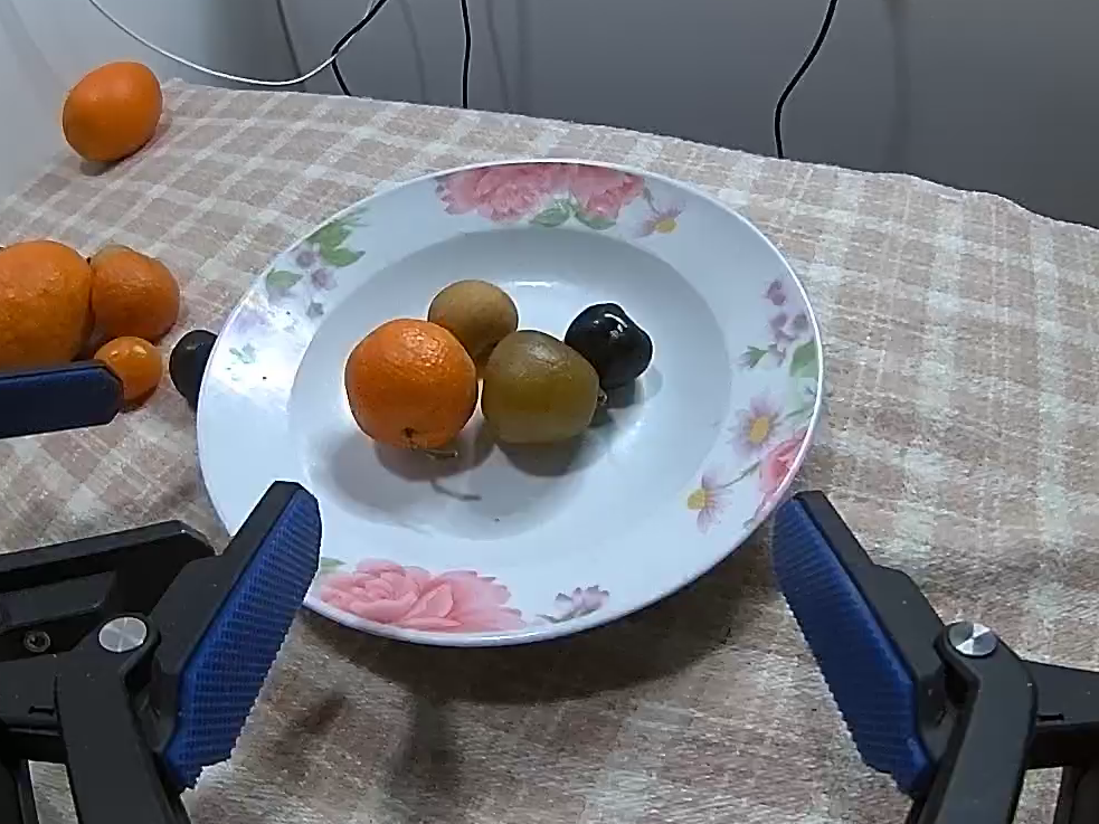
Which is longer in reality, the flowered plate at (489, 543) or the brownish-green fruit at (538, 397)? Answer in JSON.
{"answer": "flowered plate"}
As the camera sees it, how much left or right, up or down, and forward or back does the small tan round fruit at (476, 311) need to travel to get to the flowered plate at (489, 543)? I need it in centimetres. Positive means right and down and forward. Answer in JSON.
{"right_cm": 0.6, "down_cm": 6.1, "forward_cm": -3.6}
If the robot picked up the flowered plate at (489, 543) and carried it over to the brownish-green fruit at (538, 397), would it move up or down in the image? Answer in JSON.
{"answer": "up"}
